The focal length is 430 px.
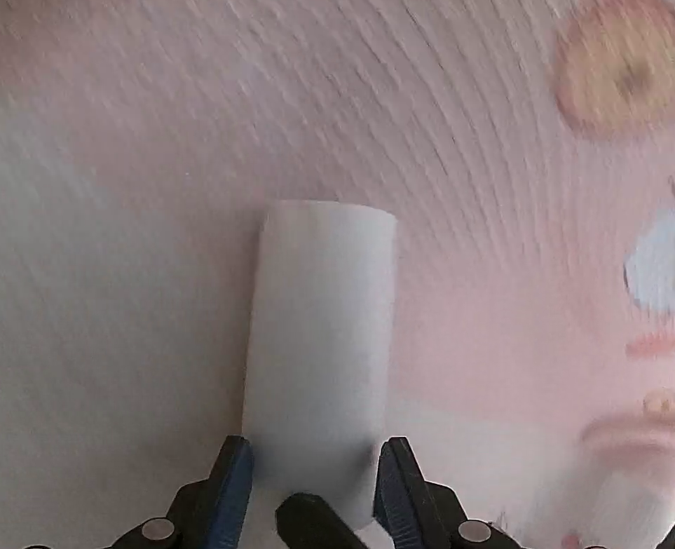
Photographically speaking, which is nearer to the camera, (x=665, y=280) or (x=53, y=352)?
(x=53, y=352)

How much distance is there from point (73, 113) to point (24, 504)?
111 millimetres

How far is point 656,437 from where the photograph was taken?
1.601ft

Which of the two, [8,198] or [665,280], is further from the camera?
[665,280]

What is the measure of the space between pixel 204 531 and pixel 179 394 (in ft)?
0.190

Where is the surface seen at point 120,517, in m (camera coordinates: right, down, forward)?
(-0.071, 0.076, 0.111)

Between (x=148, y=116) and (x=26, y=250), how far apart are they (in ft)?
0.158

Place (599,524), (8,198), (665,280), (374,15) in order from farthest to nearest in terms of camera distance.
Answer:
(599,524)
(665,280)
(374,15)
(8,198)

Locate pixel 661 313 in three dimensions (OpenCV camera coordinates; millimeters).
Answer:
(280, 21, 296)

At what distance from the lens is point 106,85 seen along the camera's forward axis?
0.097m

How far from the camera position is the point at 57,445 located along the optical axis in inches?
3.87

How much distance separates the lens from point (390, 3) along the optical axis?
0.388ft

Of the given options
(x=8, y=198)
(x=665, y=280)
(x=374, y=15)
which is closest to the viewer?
(x=8, y=198)

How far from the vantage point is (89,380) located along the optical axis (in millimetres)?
107

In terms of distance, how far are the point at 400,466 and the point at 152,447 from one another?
0.079 metres

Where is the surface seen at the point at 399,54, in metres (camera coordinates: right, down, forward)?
(0.021, -0.074, 0.130)

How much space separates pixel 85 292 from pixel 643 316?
37.9 cm

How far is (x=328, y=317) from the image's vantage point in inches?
4.82

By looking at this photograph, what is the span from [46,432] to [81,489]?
0.074ft

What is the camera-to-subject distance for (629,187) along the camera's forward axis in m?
0.194

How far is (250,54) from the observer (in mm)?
115

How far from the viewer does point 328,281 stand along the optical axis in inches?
4.79
